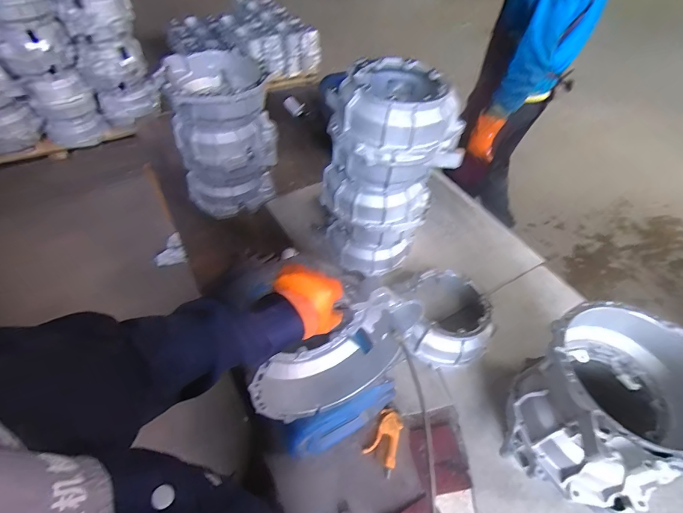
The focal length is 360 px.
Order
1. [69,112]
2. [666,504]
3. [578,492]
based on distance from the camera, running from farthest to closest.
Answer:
[69,112], [666,504], [578,492]

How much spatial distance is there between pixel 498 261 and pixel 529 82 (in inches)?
25.03

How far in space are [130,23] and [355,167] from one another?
1.99 meters

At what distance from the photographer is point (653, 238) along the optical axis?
222.9cm

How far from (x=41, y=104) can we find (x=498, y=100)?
8.145ft

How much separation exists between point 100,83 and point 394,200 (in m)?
2.14

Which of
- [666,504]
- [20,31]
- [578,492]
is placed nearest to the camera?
[578,492]

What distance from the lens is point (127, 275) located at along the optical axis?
1.80 m

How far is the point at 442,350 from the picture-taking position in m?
1.07

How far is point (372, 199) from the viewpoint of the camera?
106.3 cm

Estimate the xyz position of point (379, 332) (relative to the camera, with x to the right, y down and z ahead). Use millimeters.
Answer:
(83, 167, 803)

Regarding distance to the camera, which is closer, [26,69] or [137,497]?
[137,497]

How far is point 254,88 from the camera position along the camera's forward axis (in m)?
1.11

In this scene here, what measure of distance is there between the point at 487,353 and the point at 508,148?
38.22 inches

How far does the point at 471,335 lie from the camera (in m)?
1.05

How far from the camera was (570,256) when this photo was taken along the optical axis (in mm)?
2144

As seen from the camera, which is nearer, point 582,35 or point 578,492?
point 578,492

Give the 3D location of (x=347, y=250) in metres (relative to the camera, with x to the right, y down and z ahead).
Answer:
(0.020, -0.021, 1.308)

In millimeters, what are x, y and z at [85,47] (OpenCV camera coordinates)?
(-1416, -1153, 1991)

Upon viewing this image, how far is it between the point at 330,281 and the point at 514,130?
1300mm

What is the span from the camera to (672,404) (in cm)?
80.3

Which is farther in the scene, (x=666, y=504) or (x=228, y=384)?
(x=228, y=384)

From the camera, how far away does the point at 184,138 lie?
127.0 cm
